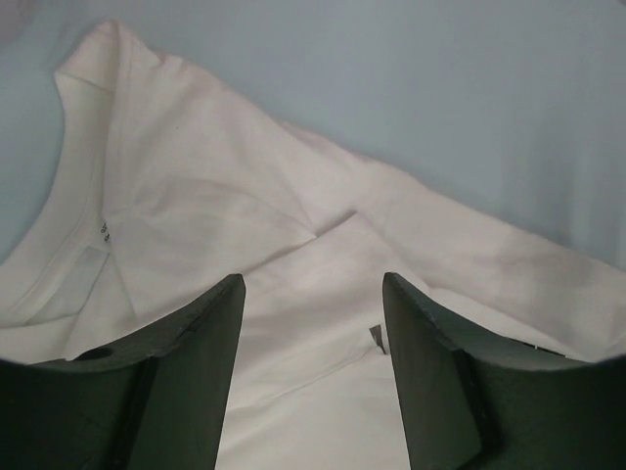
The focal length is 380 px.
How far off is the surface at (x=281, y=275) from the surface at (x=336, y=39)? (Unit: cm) Roughly 18.6 cm in a straight line.
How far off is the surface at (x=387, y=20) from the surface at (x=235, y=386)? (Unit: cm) Roughly 30.5 cm in a straight line.
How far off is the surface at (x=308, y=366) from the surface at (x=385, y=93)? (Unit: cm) Roughly 21.9 cm in a straight line.
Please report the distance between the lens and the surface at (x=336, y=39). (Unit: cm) Maybe 29.7 cm.
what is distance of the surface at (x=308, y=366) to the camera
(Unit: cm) The surface at (x=308, y=366) sits about 25.5 cm away.
